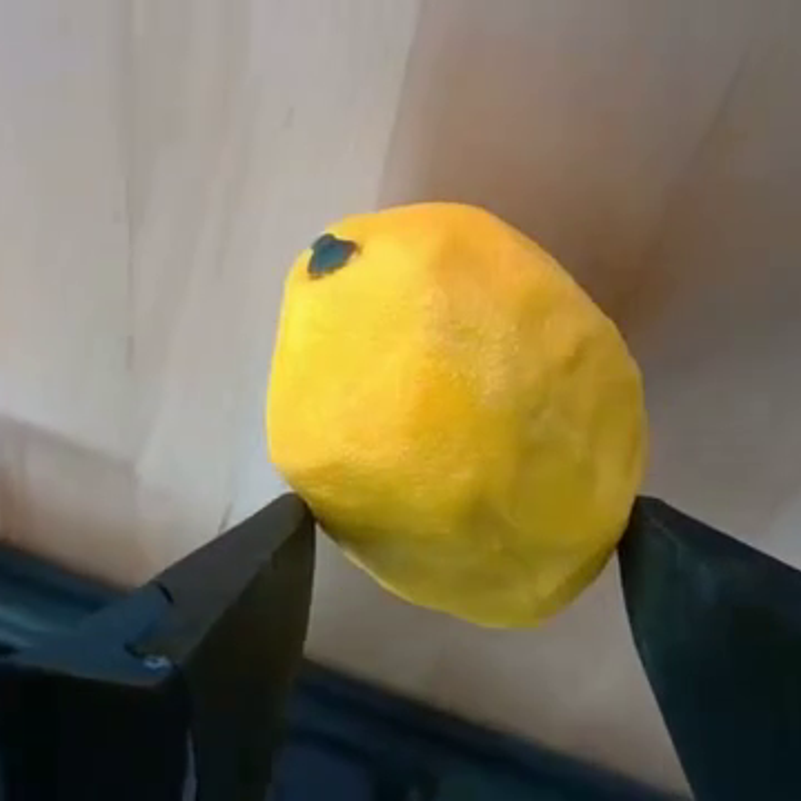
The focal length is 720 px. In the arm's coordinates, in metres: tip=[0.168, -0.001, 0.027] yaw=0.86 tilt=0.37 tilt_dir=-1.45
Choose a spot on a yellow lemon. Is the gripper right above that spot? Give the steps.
Yellow lemon: at (457, 412)
Going straight down, the gripper lands at: (451, 533)
Gap right in the picture ≈ 0.001 m
Gap up in the picture ≈ 0.028 m
Picture right, in the arm's axes = (cos(yaw), sin(yaw)) = (cos(0.86), sin(0.86)) = (0.652, 0.758)
Picture up, in the arm's axes = (-sin(yaw), cos(yaw)) = (-0.758, 0.652)
Move = gap right × picture right + gap up × picture up = 0.001 × (0.652, 0.758) + 0.028 × (-0.758, 0.652) = (-0.021, 0.019) m
New position = tip + move = (0.168, -0.001) + (-0.021, 0.019) = (0.147, 0.018) m
Length of the move = √((-0.021)² + 0.019²) = 0.028 m
Lined up (within 0.02 m)? 0.028 ≥ 0.02, so no
